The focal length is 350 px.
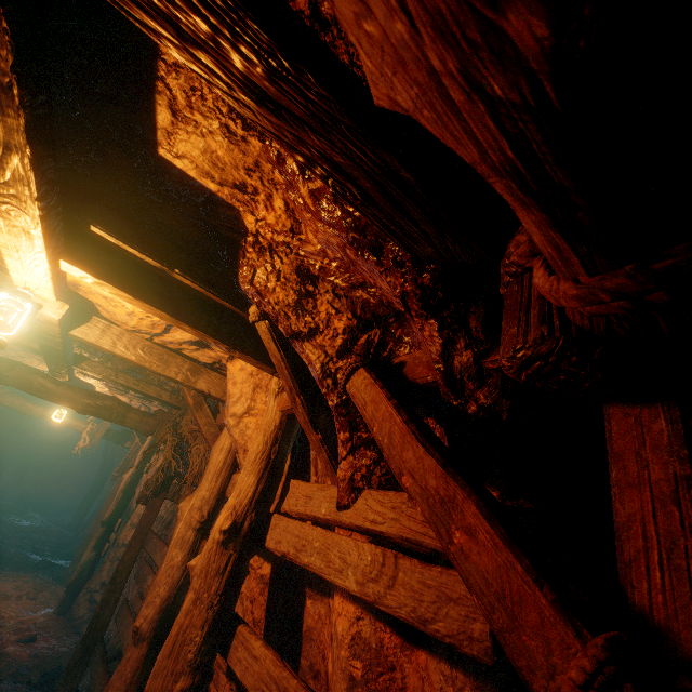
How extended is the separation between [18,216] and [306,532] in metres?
2.43

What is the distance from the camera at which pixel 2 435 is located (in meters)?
15.4

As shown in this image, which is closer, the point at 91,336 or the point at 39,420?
the point at 91,336

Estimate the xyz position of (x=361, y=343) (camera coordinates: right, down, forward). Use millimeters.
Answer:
(96, -17, 2125)

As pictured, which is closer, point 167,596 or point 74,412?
point 167,596

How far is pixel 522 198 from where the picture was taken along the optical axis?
0.65 m

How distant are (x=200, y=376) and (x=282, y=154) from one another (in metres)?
3.26

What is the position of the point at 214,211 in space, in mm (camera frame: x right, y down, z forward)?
(-805, -824, 2119)

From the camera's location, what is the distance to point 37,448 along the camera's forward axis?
19844 mm

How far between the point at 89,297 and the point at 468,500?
3.95 metres

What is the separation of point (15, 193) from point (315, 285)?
1488mm

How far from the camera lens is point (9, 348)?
679cm

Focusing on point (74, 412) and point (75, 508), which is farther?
point (75, 508)

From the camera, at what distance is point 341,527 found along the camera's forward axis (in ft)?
6.97

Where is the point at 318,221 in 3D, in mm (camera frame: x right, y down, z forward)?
(-133, -601, 1664)

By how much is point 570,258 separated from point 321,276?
5.15 ft

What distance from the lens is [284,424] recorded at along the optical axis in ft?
9.91

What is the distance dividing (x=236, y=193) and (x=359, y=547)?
2068 millimetres

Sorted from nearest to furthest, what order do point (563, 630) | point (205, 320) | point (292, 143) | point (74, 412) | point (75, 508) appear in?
point (563, 630) < point (292, 143) < point (205, 320) < point (74, 412) < point (75, 508)

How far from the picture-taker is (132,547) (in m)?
5.17

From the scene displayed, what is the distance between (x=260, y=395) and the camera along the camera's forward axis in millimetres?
3693

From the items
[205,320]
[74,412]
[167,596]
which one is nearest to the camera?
[205,320]

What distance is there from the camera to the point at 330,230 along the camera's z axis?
1.66m
